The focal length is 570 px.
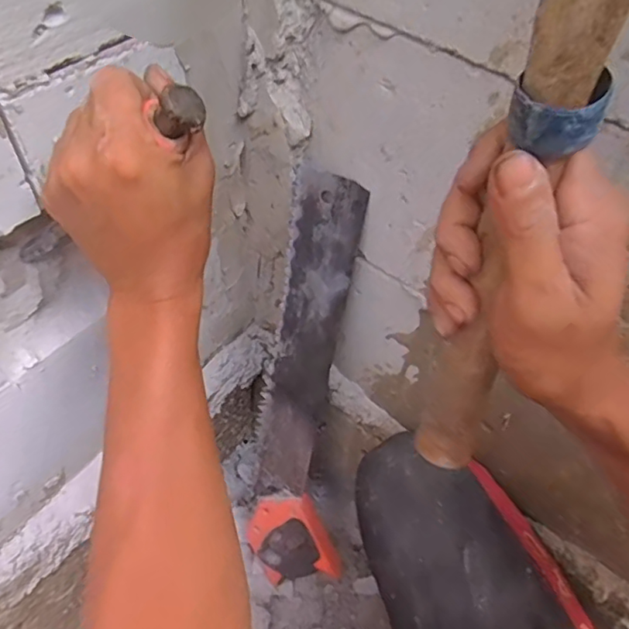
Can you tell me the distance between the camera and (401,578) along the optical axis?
19.51 inches

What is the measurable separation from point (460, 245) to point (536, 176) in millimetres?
49

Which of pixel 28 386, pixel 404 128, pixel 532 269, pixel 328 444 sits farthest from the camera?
pixel 328 444

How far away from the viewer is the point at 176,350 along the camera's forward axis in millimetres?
321

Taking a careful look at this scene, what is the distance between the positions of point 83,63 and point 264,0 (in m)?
0.138

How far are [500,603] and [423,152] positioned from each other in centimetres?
36.5

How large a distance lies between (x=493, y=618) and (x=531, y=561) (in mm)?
64

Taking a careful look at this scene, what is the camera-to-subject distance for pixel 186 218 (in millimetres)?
311

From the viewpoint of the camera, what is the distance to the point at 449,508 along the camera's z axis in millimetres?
496

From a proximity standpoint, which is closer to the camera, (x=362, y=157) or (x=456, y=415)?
(x=456, y=415)

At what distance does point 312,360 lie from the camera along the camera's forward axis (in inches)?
22.37

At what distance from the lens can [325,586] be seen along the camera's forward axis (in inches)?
30.14

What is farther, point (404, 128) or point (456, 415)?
point (404, 128)

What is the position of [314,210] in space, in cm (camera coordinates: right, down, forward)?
(0.0, -9.0, 48.6)

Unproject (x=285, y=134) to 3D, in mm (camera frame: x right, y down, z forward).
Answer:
(-23, -145, 454)

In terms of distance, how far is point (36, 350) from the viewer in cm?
43.7

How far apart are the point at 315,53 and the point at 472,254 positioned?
240mm

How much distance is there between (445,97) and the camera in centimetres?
37.2

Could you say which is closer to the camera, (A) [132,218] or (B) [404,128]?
(A) [132,218]

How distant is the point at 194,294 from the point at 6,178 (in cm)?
13.3

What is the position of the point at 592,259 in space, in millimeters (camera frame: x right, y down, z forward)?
(109, -22, 221)

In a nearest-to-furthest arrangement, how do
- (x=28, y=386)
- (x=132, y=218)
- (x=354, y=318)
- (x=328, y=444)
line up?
1. (x=132, y=218)
2. (x=28, y=386)
3. (x=354, y=318)
4. (x=328, y=444)

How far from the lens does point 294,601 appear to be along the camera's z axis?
76.0 cm
